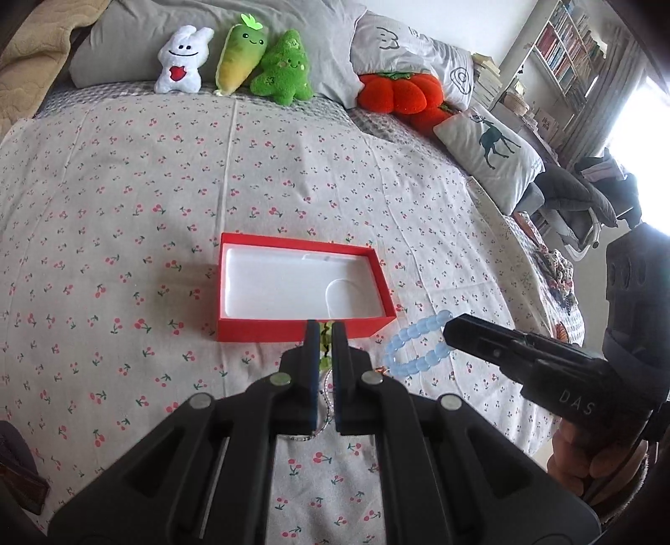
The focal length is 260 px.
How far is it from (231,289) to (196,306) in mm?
48

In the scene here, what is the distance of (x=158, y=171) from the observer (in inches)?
11.94

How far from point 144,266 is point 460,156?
0.908m

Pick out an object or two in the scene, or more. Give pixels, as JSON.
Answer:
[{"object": "clear seed-bead bracelet", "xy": [325, 413]}]

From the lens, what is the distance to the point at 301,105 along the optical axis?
575mm

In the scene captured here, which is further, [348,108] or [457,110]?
[457,110]

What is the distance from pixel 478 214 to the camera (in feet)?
1.897

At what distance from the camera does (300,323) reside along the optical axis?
218 millimetres

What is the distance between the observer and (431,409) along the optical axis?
0.207ft

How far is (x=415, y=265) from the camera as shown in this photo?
0.398 meters

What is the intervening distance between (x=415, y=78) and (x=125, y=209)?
926 mm

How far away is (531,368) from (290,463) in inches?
8.21

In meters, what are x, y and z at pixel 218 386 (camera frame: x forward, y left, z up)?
(0.201, 0.095, -0.111)

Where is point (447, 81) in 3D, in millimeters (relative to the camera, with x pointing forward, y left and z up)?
(803, -532, 782)

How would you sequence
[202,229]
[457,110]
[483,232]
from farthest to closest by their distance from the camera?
[457,110], [483,232], [202,229]

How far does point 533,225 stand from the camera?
0.751 metres

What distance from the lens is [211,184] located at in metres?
0.328

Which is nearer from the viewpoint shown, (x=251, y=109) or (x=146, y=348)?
(x=146, y=348)
